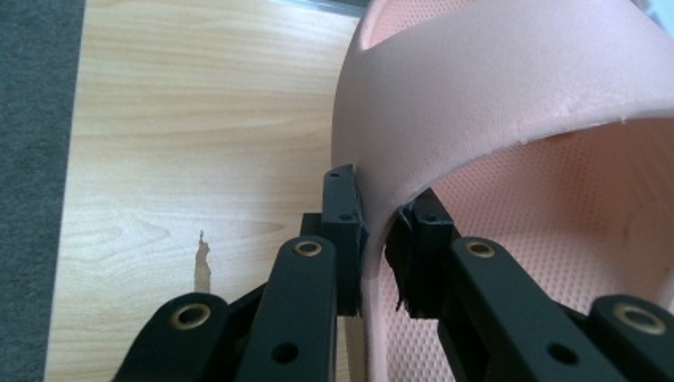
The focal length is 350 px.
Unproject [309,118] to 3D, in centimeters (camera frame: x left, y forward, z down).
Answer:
(2.1, 27.2, -5.6)

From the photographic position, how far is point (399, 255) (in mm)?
88

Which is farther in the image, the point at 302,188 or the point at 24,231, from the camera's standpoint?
the point at 24,231

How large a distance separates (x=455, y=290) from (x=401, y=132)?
0.04 metres

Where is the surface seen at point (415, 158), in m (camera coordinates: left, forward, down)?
(-0.020, 0.086, -0.008)

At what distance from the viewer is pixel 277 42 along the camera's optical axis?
0.934 feet

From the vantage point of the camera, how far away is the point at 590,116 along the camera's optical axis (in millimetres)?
75

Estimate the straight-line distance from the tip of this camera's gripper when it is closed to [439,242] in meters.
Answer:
0.04

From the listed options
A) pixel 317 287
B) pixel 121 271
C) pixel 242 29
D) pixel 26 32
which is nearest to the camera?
pixel 317 287

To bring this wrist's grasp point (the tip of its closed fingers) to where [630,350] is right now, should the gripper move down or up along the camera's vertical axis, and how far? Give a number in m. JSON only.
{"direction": "down", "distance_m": 0.018}

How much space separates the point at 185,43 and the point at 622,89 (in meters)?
0.27

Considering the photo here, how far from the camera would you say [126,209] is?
0.678 feet

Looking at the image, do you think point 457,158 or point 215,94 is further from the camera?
point 215,94

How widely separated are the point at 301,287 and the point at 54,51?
3.681 ft

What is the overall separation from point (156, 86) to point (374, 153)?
20.4 centimetres

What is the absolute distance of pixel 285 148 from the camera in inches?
10.11

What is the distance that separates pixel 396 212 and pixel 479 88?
3.7 cm

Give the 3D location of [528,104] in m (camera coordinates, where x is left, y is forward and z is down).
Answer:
(-0.044, 0.078, -0.020)

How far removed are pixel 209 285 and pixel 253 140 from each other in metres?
0.10

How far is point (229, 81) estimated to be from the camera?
0.26 m

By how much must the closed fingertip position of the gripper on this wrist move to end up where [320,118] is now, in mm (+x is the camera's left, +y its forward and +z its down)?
(23, 163, -64)

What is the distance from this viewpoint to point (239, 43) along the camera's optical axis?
271 mm

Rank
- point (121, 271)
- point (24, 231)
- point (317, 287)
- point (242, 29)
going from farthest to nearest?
point (24, 231) → point (242, 29) → point (121, 271) → point (317, 287)

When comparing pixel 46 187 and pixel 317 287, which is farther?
pixel 46 187

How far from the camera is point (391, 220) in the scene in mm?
89

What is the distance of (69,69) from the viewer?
2.810ft

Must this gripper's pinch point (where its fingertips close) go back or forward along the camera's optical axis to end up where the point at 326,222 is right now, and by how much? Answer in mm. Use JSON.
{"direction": "back", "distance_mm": 35}
